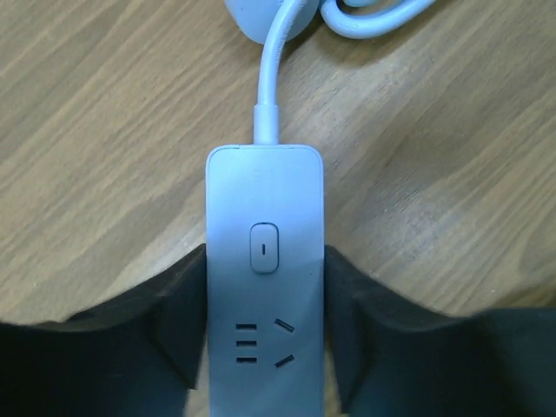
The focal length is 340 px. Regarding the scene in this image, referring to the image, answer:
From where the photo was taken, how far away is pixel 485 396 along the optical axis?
0.111 feet

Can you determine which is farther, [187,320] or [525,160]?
[525,160]

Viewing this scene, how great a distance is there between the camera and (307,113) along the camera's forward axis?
0.15m

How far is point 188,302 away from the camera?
0.10 metres

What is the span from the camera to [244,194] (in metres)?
0.12

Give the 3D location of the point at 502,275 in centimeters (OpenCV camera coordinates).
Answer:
(9.9, 2.8, 15.0)

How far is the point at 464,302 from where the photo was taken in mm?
151

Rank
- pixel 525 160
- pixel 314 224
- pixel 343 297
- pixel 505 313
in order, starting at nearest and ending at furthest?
pixel 505 313
pixel 343 297
pixel 314 224
pixel 525 160

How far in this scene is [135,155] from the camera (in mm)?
153

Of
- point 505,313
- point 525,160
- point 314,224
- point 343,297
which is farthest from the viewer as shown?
point 525,160

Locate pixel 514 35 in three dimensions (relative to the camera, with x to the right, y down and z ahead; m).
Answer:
(0.103, -0.078, 0.148)

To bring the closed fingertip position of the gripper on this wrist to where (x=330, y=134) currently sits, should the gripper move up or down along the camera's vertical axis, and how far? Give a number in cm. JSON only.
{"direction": "up", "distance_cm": 5.1}

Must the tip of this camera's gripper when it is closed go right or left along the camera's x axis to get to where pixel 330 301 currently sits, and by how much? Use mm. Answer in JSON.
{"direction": "right", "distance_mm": 22}

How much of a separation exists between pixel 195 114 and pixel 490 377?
14.6 cm

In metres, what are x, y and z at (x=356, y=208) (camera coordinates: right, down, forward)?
(0.034, -0.002, 0.151)

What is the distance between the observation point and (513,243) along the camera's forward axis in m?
0.15

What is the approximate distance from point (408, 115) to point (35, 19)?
6.84 inches

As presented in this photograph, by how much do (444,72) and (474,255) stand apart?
0.08m

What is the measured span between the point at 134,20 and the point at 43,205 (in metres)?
0.09

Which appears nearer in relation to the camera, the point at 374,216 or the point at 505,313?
the point at 505,313

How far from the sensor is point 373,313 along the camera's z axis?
0.07 m

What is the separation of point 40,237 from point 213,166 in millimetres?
95

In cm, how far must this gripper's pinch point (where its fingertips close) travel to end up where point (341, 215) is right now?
3.7

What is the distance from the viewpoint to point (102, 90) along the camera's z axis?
0.501ft

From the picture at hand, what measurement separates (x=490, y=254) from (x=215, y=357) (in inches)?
4.92

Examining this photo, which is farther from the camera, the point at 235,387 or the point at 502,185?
the point at 502,185

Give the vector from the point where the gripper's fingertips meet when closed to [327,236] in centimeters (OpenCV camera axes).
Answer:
(2.7, -0.6, 0.2)
